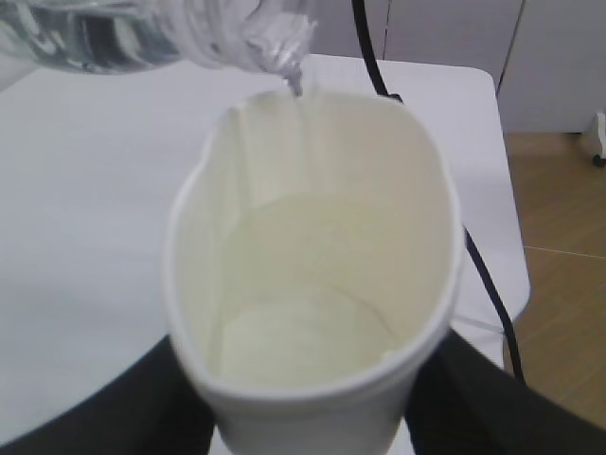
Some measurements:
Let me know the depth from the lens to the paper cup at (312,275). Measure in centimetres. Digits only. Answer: 15.6
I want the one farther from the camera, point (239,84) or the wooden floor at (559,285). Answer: wooden floor at (559,285)
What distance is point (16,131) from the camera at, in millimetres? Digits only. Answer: 513
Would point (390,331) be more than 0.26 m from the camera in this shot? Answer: no
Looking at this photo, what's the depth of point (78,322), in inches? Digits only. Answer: 12.4
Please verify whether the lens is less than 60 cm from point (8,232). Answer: yes
